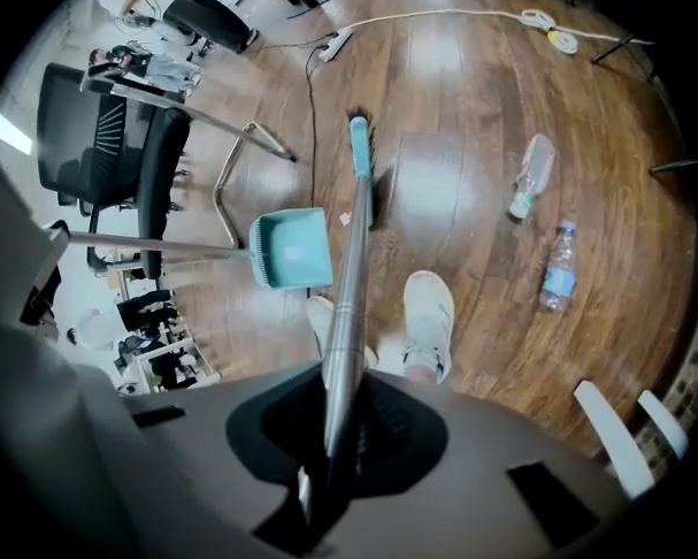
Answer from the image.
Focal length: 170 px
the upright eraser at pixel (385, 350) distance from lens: upright eraser not visible
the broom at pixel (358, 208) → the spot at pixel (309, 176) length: 18.4 inches
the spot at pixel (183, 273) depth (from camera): 54.9 inches
